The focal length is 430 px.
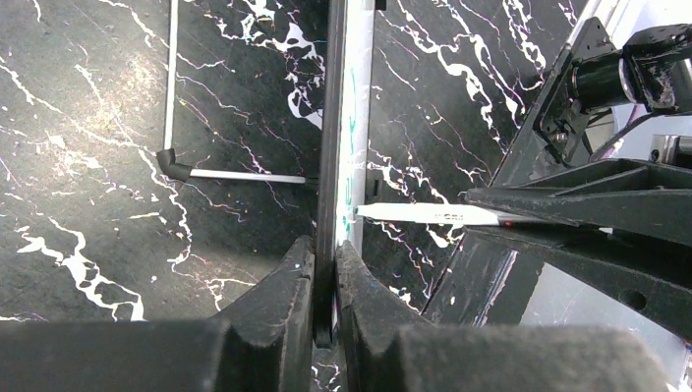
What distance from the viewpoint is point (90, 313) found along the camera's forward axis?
0.249 m

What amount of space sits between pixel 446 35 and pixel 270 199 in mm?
244

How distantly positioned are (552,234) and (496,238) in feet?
0.083

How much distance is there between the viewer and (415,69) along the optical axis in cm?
39.3

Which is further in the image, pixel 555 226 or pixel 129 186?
pixel 129 186

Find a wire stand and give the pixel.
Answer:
[172, 74]

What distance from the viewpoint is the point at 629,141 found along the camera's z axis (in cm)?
60.5

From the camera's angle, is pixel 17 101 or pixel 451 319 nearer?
pixel 17 101

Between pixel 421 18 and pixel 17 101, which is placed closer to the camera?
pixel 17 101

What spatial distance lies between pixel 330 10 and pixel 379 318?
9.7 centimetres

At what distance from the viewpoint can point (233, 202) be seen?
299 millimetres

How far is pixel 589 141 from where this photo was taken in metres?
0.536

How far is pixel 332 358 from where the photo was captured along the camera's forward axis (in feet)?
1.111

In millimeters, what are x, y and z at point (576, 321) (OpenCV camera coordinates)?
(275, 151, 514)

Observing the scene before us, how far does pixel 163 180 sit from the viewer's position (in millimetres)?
275

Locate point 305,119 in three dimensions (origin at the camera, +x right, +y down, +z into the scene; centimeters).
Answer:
(-3.2, -6.0, 33.2)

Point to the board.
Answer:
[357,103]

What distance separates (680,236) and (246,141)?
25.0 centimetres

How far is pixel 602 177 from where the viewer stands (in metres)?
0.213
